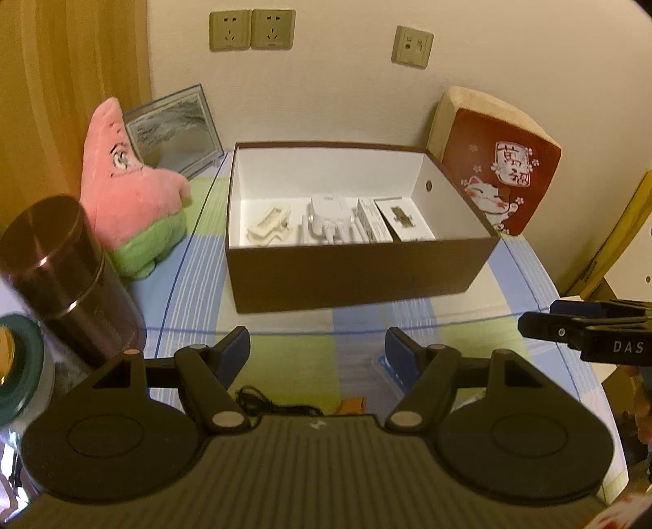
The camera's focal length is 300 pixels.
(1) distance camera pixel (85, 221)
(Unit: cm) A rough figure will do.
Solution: about 21 centimetres
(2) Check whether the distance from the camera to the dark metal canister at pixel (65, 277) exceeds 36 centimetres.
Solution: nope
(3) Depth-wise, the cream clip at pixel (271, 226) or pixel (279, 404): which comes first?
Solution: pixel (279, 404)
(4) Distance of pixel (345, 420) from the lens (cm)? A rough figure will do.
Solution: about 6 centimetres
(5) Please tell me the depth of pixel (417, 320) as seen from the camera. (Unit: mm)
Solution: about 390 millimetres
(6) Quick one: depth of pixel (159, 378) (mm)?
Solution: about 83 millimetres
